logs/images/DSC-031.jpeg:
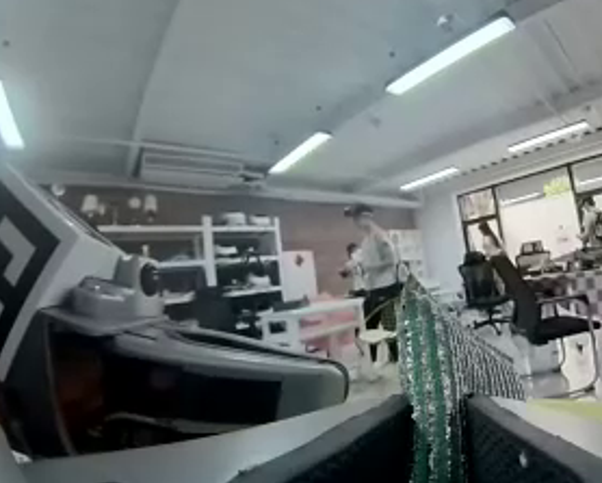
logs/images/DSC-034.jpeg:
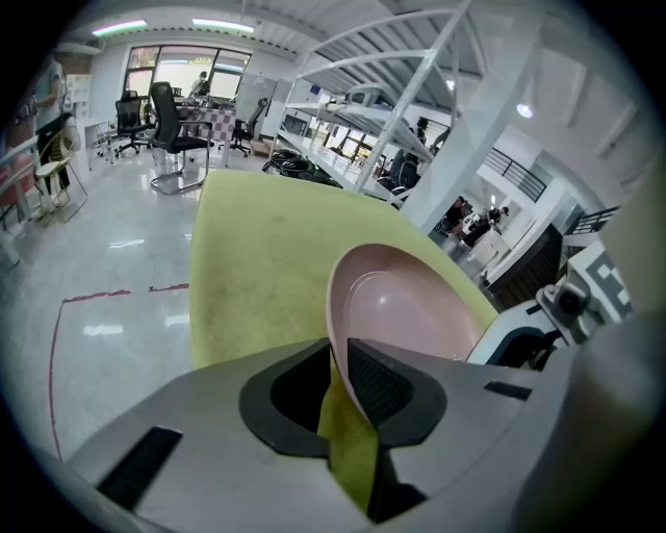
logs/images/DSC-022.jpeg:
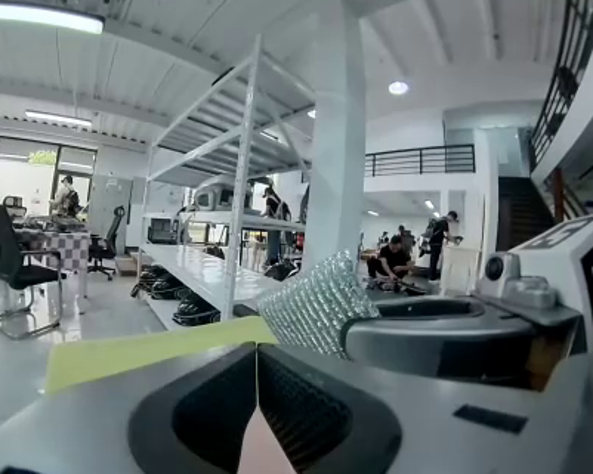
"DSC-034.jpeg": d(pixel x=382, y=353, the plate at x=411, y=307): 0.12 m
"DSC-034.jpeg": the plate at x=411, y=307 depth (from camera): 0.18 m
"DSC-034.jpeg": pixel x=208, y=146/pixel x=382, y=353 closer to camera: Pixel x=382, y=353
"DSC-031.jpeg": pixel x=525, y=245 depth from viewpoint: 3.39 m
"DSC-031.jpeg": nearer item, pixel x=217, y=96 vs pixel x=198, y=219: Pixel x=217, y=96
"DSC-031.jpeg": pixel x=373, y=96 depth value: 3.21 m
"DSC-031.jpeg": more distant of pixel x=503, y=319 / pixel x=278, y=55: Pixel x=503, y=319
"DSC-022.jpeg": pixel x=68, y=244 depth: 1.34 m
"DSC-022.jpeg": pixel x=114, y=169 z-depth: 3.86 m
